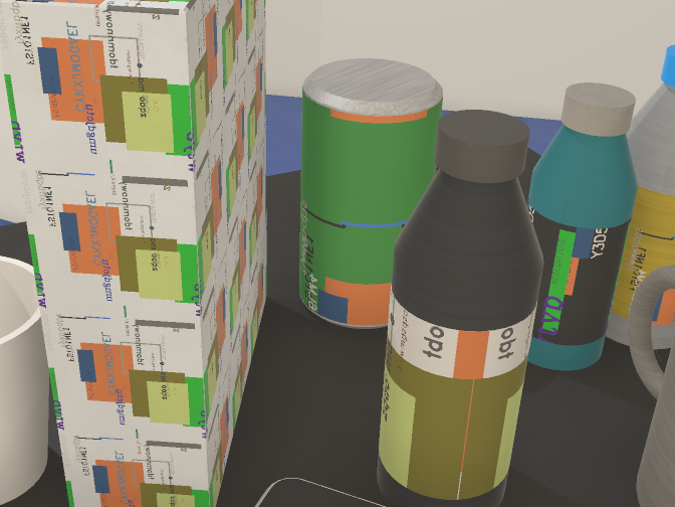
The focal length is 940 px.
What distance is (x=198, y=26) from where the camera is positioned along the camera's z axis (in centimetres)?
27.6

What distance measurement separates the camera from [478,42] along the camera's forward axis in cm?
285.6

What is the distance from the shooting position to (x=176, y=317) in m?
0.310

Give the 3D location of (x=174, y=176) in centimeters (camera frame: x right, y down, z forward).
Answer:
(-4.9, -2.3, 28.3)

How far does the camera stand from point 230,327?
377mm

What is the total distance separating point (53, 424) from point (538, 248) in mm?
223

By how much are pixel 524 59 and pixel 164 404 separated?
268.9 cm

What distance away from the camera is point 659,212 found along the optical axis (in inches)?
17.04

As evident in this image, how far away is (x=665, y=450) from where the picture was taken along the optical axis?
352mm

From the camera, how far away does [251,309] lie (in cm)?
43.9

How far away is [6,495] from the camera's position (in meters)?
0.366

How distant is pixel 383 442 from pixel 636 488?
10.9 centimetres

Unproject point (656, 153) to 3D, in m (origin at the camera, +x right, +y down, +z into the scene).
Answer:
(0.145, -0.045, 0.424)

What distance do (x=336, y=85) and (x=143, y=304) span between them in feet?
0.546

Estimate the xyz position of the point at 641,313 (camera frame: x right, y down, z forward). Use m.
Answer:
(0.131, 0.026, 0.403)

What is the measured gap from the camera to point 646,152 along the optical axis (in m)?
0.427
